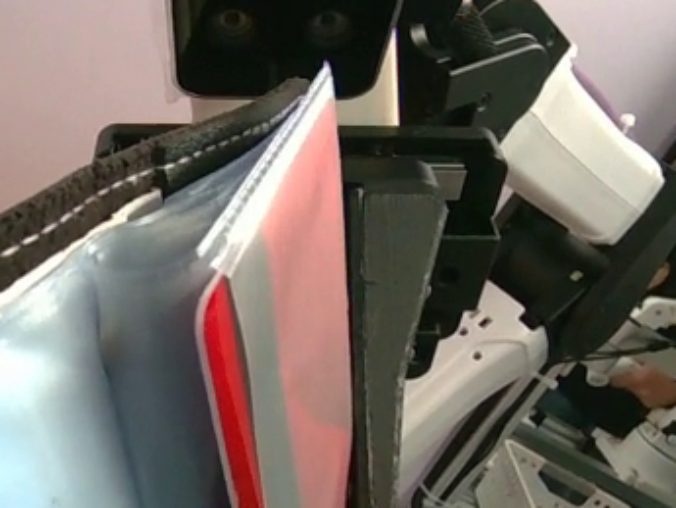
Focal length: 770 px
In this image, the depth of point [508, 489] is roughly ninety-two centimetres.
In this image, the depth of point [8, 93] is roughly sixty-seven centimetres.
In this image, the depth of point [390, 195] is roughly seventeen centimetres.
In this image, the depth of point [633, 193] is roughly forty-four centimetres.
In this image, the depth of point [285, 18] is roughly fifteen centimetres.
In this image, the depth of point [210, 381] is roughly eight centimetres.
